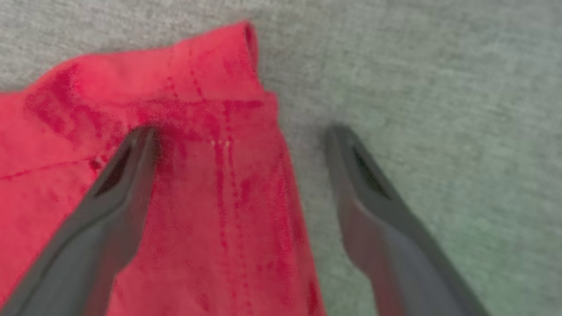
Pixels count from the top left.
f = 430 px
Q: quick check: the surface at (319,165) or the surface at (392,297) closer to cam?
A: The surface at (392,297)
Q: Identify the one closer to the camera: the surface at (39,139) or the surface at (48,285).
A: The surface at (48,285)
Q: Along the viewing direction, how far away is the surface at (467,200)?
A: 9.7 centimeters
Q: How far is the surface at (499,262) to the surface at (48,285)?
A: 9.0 centimeters
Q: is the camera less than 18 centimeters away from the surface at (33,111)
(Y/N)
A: Y
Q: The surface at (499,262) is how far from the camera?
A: 10.1 centimeters
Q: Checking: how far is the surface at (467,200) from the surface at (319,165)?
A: 3.2 centimeters
